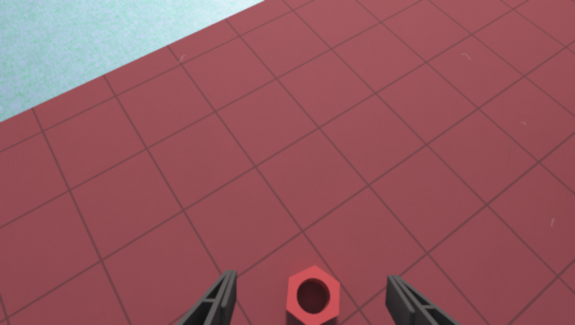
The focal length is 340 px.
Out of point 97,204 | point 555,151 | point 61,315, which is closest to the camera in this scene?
point 61,315

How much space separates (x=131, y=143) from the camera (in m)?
0.219

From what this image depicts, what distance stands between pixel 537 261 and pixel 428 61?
15.0cm

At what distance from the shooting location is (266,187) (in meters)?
0.207

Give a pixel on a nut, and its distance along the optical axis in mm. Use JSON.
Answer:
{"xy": [330, 292], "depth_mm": 168}

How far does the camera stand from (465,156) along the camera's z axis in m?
0.218

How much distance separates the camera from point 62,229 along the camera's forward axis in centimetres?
19.4

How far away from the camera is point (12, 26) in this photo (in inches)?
49.26

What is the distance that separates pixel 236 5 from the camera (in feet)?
4.314

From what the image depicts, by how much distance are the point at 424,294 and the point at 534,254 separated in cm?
6.9

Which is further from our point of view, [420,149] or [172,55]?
[172,55]

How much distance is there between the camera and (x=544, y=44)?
26.2 centimetres

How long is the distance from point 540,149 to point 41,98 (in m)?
1.336

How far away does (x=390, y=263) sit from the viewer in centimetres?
18.8

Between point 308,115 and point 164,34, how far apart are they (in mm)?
1201

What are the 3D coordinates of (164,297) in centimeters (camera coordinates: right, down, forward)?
(-6.5, 7.2, 17.9)

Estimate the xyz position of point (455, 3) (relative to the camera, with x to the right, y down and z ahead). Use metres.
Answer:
(0.140, -0.133, 0.281)

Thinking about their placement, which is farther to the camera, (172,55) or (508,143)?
(172,55)
